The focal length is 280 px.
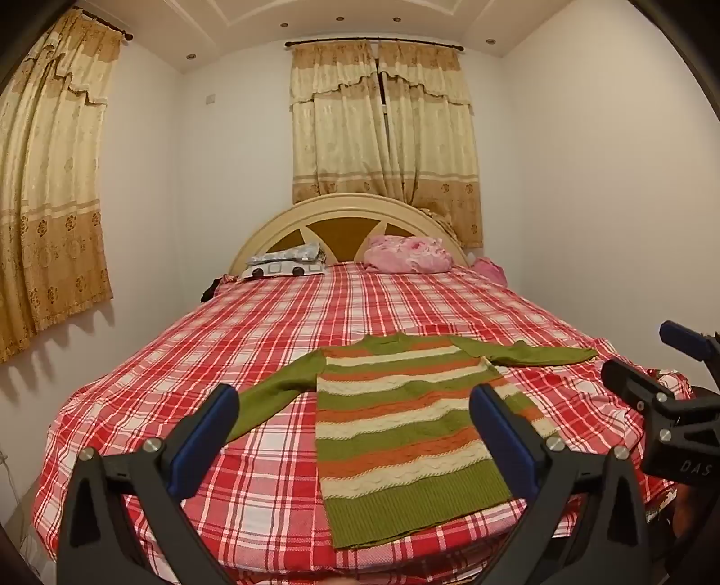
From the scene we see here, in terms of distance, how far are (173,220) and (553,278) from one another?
3.082 meters

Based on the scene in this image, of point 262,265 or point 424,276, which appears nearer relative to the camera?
point 424,276

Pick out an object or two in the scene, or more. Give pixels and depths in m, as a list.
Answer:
- headboard (351, 212): 1.920 m
- small knitted sweater (396, 423): 0.422 m
- bed (189, 360): 0.679 m

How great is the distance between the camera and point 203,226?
195.4 cm

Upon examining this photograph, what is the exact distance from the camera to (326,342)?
0.768 metres

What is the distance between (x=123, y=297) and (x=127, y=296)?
4.1cm

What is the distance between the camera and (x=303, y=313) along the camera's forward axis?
3.390 feet

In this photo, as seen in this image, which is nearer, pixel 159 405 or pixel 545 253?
pixel 159 405

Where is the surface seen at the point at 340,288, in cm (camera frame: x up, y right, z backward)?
(9.2, -5.9, -135.8)

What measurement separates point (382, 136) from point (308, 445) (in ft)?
6.711

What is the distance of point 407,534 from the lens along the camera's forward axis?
23.6 cm

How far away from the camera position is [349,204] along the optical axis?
1.905m

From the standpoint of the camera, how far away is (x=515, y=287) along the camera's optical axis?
2.129m

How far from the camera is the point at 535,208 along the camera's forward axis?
1781 millimetres

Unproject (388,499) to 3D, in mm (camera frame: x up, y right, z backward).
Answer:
(-244, 46, -285)

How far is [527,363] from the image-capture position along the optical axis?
1.770ft

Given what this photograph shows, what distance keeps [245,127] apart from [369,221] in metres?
1.291

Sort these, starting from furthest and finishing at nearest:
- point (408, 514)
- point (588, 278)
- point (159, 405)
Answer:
point (588, 278), point (159, 405), point (408, 514)
